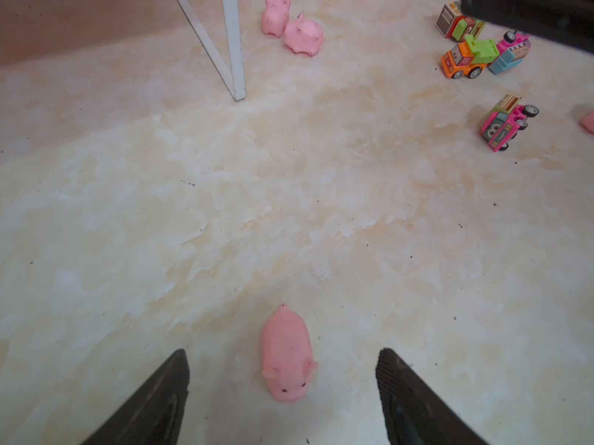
Q1. Spin the picture half a turn in its own plane. Which side of the pink pig seen at (x=287, y=366) is the pink truck seen at (x=503, y=124) on then, left or right?
A1. Left.

Q2. After rotating the picture half a turn, is the pink pig seen at (x=287, y=366) on the right or left of the pink truck seen at (x=503, y=124)?
A2. Right.

Q3. Imagine walking toward the camera from a point far beyond both objects along its line of sight. Which would you reach second, the pink truck seen at (x=503, y=124) or the pink pig seen at (x=287, y=366)?
A3. The pink pig.

Q4. After exchanging the positions of the pink pig seen at (x=287, y=366) and the pink truck seen at (x=503, y=124), would the camera see the pink truck seen at (x=503, y=124) as the nearer of the two?
A4. Yes.

